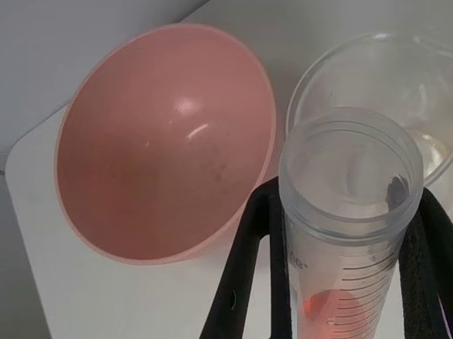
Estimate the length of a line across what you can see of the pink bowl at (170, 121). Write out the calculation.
Physical size ≈ 14.9 cm
Opposite edges: (99, 251), (230, 36)
Apparent size = √((230 - 99)² + (251 - 36)²) = 252 px
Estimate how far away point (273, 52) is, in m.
0.36
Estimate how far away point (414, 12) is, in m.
0.33
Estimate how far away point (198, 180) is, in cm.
34.3
